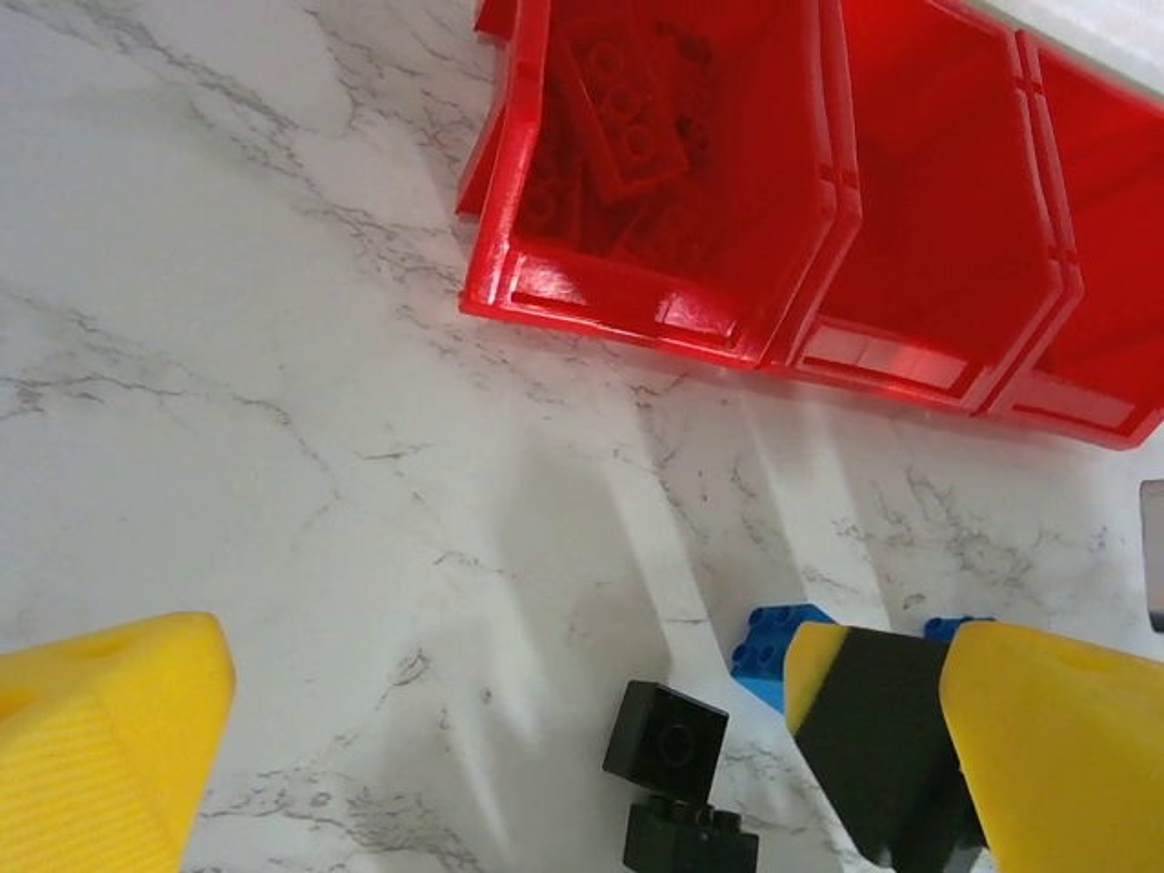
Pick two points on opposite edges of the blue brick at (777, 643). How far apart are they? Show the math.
True span ≈ 3.8 cm
Opposite edges: (750, 690), (801, 604)
Span in the image = √((801 - 750)² + (690 - 604)²) = 100 px
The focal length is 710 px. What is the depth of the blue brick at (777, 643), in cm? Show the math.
Distance from the camera = focal length · true span / span in the image = 710 · 3.8 / 100 = 27.0 cm
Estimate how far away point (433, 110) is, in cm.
28.8
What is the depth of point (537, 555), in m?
0.26
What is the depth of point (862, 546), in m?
0.32
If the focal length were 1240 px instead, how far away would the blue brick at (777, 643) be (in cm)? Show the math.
Distance from the camera = focal length · true span / span in the image = 1240 · 3.8 / 100 = 47.1 cm
